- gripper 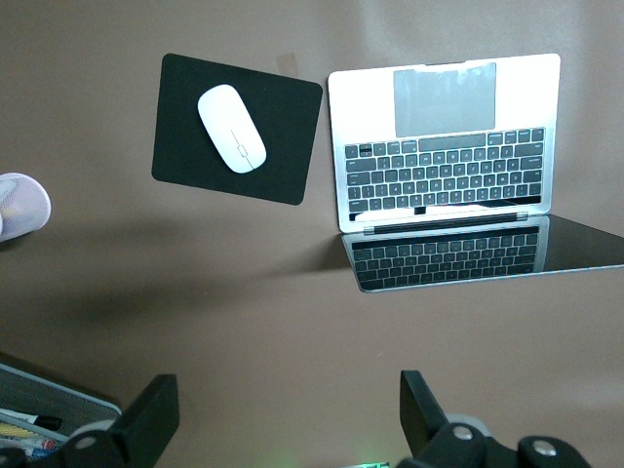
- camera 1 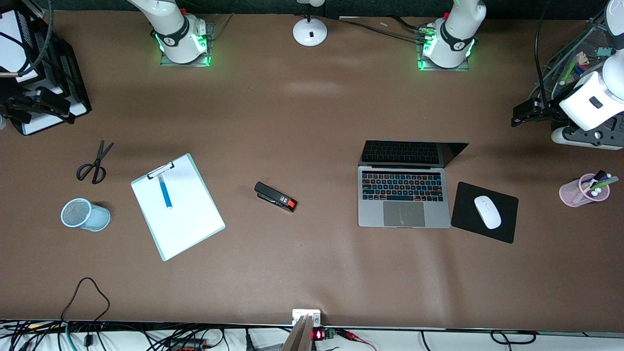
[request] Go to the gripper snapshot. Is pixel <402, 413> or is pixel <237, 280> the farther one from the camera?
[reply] pixel <237, 280>
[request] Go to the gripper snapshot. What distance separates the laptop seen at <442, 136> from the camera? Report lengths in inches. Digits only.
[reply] 19.7
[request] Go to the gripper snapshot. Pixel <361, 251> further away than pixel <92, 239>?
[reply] no
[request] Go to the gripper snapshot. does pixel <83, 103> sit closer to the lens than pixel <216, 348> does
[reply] yes
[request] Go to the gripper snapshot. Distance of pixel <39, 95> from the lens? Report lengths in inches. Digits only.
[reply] 18.7
